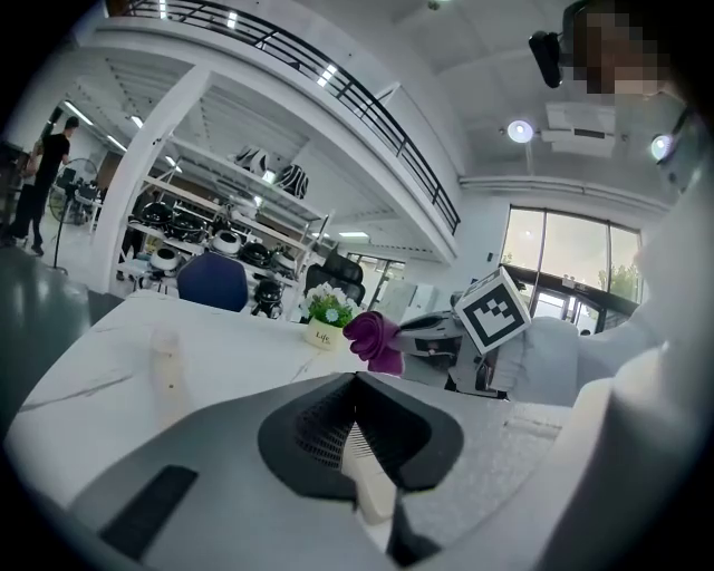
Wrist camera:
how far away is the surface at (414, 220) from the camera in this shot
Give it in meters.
2.63
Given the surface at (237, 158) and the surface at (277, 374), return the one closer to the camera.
surface at (277, 374)
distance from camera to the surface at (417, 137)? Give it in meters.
2.59
